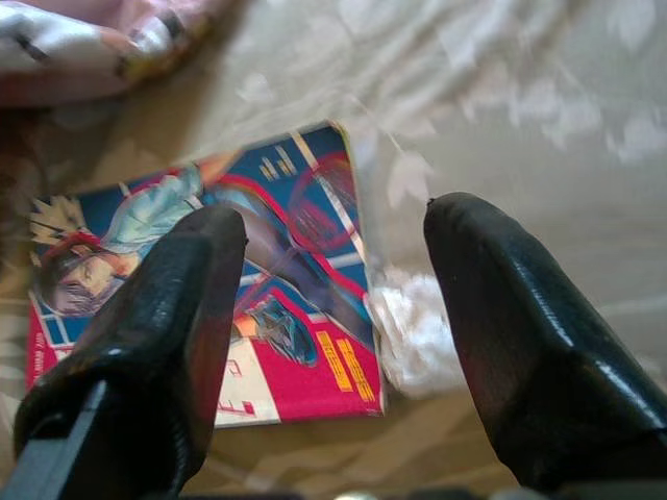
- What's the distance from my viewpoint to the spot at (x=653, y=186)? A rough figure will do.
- Approximately 20 cm.
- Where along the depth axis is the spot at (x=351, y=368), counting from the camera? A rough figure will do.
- I'd estimate 20 cm.
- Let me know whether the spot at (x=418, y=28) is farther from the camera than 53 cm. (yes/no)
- no
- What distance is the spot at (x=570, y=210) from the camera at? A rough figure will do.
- Roughly 21 cm from the viewpoint.
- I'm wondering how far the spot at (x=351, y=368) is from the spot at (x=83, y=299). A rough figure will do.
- Best guess: 17 cm.
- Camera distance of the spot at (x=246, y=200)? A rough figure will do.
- About 24 cm.
